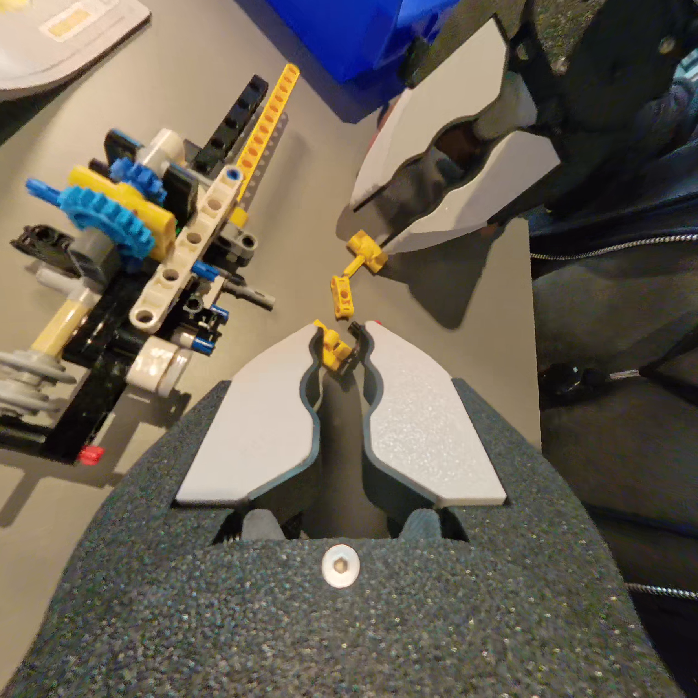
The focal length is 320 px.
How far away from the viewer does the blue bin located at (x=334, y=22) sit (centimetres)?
Maybe 19.3 centimeters.
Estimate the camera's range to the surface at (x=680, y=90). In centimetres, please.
Looks like 23.9 centimeters.
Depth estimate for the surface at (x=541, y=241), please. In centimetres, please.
29.4 centimeters.
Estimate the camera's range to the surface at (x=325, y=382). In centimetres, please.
15.9 centimeters.
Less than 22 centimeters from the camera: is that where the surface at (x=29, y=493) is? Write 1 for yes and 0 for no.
1
